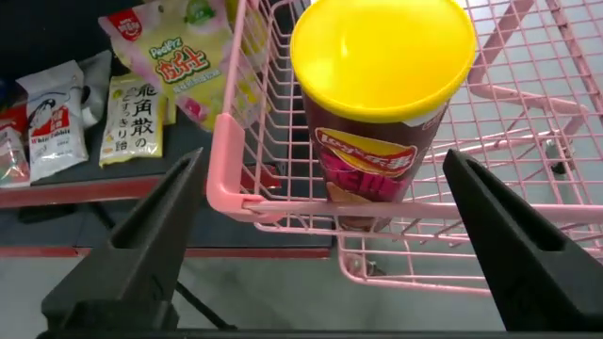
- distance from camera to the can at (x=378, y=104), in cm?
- Estimated at 10.9 centimeters.
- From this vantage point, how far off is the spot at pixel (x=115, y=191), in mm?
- 565 millimeters.
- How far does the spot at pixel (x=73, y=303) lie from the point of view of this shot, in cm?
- It's 6.0 centimeters away.
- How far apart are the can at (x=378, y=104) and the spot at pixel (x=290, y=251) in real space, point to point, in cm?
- ~75.3 centimeters
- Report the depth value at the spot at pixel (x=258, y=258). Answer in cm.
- I'd say 92.3 centimeters.
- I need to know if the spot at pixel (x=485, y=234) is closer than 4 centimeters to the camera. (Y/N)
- N
